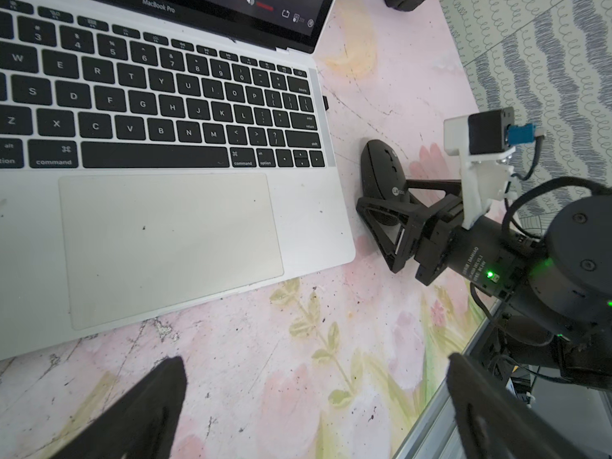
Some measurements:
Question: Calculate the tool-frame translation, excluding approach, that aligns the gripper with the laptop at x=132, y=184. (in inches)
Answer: 4.8 in left and 0.8 in up

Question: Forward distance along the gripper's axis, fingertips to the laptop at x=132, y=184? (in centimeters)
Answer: 11.2 cm

